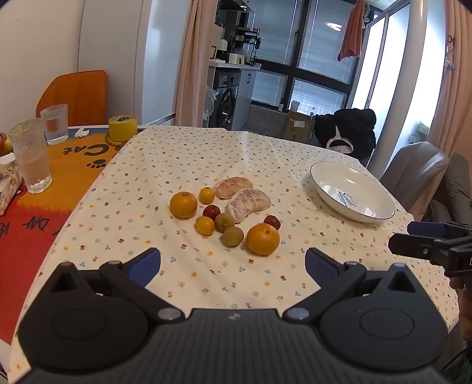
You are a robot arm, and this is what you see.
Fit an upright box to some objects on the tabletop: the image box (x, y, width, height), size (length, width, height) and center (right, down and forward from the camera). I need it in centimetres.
1. green round fruit: [222, 226, 22, 21]; [2.4, 1.6, 2.1]; [-0.4, 6.0, 27.8] cm
2. green round fruit: [214, 213, 21, 20]; [2.2, 2.0, 2.1]; [-1.6, 4.4, 29.7] cm

